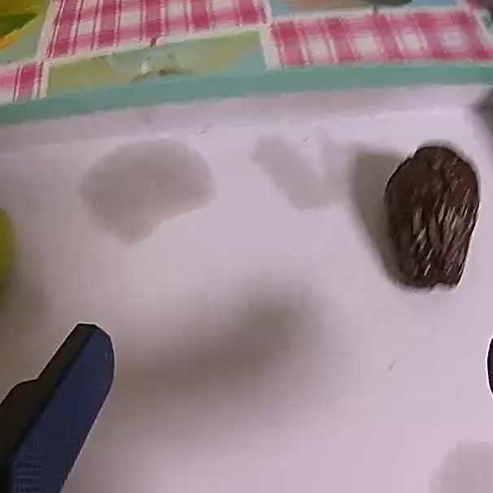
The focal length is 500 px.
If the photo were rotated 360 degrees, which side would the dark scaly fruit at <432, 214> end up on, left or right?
Right.
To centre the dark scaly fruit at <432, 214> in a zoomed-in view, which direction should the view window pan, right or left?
Right.
